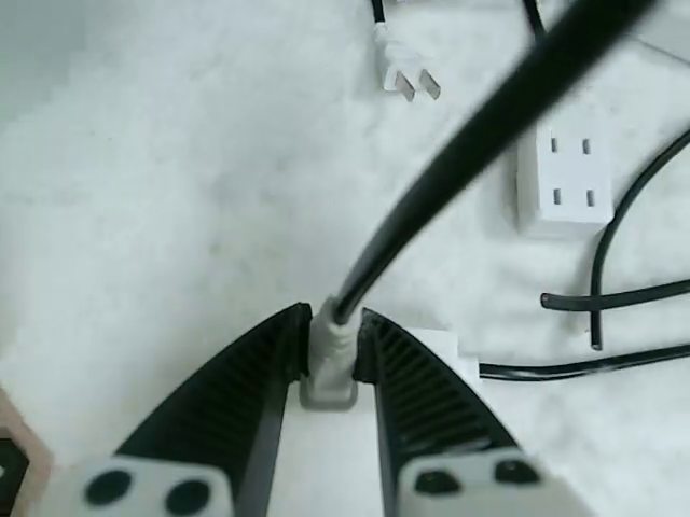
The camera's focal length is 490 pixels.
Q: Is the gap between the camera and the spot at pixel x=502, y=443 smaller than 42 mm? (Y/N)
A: N.
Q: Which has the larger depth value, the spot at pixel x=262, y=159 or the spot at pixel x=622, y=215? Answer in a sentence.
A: Given the spot at pixel x=262, y=159 and the spot at pixel x=622, y=215, the farther one from the lens is the spot at pixel x=262, y=159.
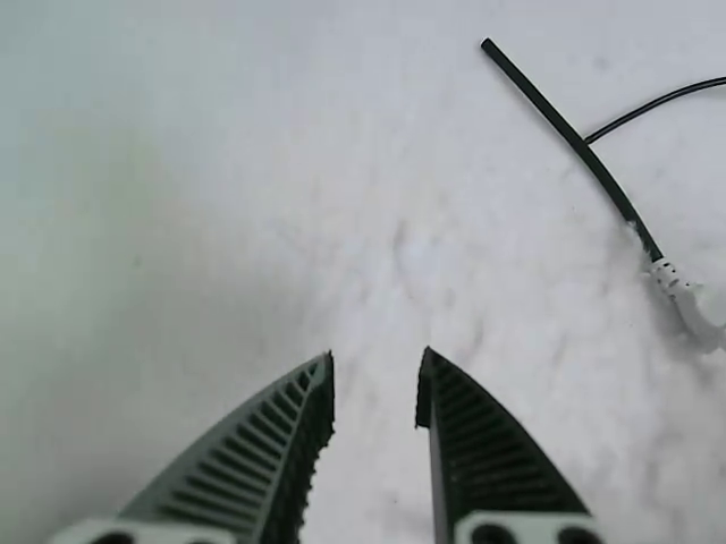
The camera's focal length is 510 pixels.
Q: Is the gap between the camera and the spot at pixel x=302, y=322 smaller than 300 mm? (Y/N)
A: Y.
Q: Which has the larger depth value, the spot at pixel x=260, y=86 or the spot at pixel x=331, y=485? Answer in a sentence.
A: Given the spot at pixel x=260, y=86 and the spot at pixel x=331, y=485, the farther one from the lens is the spot at pixel x=260, y=86.
